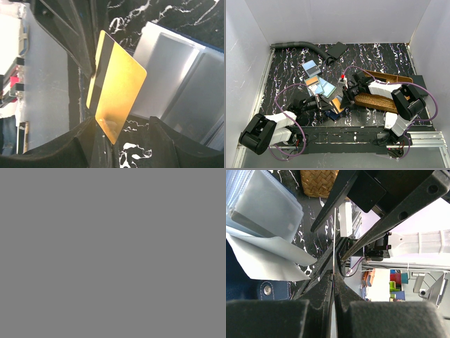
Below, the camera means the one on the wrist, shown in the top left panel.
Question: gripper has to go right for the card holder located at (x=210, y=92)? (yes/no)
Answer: Yes

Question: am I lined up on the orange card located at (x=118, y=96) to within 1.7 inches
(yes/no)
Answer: Yes

